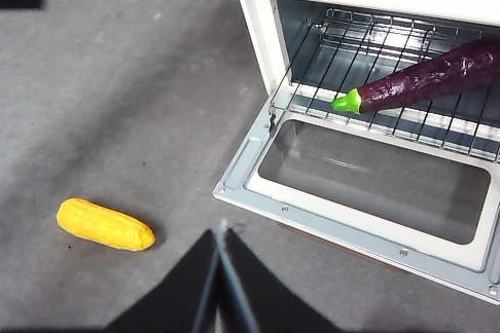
For the corn, is its width over 2 centimeters?
Answer:
yes
